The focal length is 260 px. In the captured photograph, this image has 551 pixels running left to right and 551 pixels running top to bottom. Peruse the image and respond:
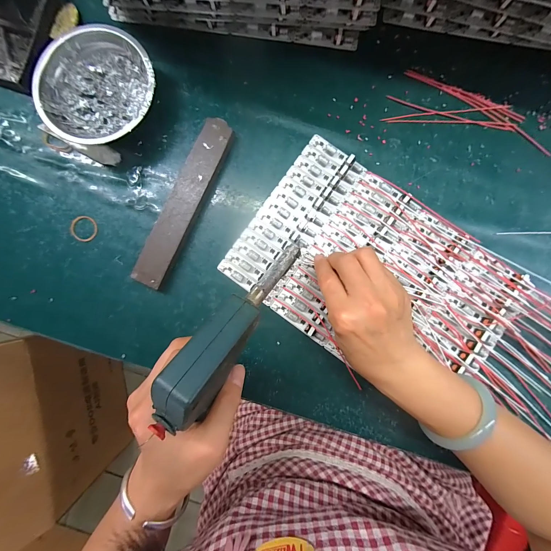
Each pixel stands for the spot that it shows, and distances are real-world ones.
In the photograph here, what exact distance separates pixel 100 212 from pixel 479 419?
435 mm

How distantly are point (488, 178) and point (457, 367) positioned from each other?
8.39 inches

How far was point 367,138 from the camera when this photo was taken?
295 millimetres

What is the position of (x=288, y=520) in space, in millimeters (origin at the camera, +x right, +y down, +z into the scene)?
(10, 202, 214)

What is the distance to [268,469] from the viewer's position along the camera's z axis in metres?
0.324

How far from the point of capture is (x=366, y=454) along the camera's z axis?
0.326m

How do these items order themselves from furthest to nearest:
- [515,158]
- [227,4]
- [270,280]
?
[515,158], [227,4], [270,280]

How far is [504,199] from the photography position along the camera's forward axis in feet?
0.964

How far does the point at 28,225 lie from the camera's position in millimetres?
301

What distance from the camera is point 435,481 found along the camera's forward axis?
1.110 feet

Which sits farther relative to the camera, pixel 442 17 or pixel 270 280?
pixel 442 17

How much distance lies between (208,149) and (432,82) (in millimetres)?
266

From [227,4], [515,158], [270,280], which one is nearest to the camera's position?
[270,280]

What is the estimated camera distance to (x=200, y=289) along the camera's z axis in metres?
0.296

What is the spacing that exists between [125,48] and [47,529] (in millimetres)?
1094

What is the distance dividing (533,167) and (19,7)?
1.957 ft

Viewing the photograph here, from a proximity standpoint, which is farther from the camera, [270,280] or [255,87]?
[255,87]

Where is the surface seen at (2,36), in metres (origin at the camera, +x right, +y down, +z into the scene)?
(-0.326, -0.285, 0.296)

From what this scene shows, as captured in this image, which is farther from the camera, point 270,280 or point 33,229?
point 33,229

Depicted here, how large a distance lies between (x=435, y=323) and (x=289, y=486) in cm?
23.3

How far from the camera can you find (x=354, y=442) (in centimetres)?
32.9

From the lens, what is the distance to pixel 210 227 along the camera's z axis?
11.82 inches

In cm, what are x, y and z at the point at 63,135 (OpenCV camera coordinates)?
(-22.9, -15.1, 26.9)
